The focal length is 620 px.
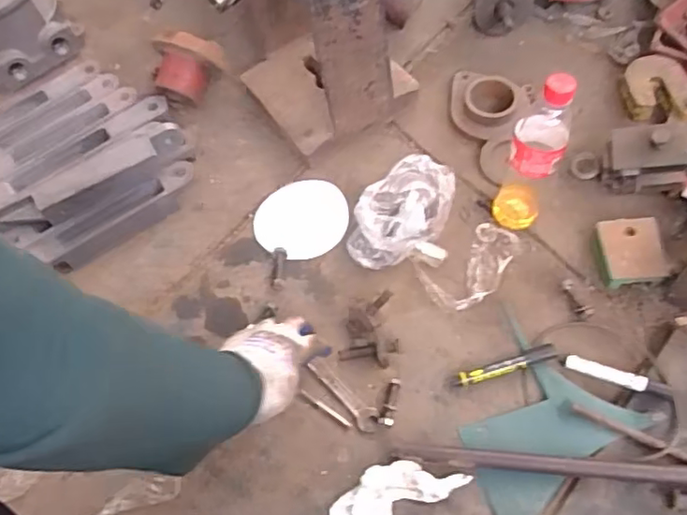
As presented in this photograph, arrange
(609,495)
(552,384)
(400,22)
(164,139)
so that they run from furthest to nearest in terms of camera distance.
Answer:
(400,22) > (164,139) > (552,384) > (609,495)

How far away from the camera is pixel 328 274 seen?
2.706 feet

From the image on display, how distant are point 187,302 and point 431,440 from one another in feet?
1.18

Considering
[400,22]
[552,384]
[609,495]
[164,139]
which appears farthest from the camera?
[400,22]

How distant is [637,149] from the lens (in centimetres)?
80.4

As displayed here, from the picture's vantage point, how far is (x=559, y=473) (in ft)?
2.17

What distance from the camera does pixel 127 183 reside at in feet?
2.81

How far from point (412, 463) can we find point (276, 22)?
2.136 ft

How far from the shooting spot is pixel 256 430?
726mm

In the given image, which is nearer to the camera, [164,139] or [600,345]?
[600,345]

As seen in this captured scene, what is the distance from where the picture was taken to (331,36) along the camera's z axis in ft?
2.47

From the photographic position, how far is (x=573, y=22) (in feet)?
3.27

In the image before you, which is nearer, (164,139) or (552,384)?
(552,384)

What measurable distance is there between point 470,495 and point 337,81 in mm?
531

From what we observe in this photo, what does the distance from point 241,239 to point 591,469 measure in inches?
20.70

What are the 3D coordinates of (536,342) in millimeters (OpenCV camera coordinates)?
(243, 106, 766)

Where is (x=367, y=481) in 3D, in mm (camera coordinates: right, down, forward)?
(27, 250, 681)

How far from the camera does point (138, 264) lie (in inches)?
33.99

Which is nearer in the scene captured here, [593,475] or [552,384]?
[593,475]

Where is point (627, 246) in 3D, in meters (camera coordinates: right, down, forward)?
(0.366, -0.014, 0.788)

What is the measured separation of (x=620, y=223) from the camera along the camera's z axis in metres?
0.80

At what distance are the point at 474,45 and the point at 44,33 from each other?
0.69 meters

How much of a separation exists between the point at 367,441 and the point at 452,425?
103 mm
